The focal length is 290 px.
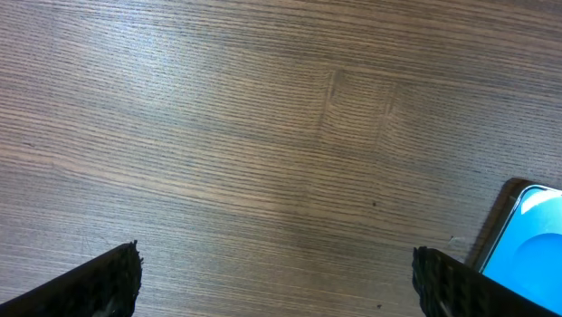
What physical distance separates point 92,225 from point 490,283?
22.4 centimetres

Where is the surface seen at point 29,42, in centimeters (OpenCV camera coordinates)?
(-15.0, -6.9, 17.4)

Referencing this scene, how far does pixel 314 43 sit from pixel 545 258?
0.203 metres

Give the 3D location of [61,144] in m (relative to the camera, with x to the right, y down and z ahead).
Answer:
(-0.142, -0.009, 0.188)

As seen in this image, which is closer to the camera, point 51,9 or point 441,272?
point 441,272

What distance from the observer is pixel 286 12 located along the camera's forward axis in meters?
0.166

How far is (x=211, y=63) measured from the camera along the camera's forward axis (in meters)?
0.174

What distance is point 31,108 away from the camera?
7.23 inches

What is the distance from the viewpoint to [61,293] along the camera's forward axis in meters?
0.063

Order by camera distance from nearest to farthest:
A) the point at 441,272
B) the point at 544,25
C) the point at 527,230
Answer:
the point at 441,272 → the point at 544,25 → the point at 527,230

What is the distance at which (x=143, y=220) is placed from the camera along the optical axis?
0.199 meters

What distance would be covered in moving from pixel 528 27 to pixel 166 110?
0.216 meters

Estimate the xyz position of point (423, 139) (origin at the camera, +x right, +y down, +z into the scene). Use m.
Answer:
(0.088, -0.011, 0.180)

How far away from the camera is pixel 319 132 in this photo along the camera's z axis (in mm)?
181

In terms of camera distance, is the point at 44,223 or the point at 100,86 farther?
the point at 44,223

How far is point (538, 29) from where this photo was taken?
6.42 inches

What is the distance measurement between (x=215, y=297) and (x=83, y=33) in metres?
0.192

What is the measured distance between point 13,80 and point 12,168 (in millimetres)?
58

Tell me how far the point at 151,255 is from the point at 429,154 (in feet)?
0.651

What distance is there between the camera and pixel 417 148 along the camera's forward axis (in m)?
0.181

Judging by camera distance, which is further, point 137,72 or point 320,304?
point 320,304

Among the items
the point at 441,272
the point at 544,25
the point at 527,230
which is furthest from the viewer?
the point at 527,230

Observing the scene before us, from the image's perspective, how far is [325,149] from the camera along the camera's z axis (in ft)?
0.603
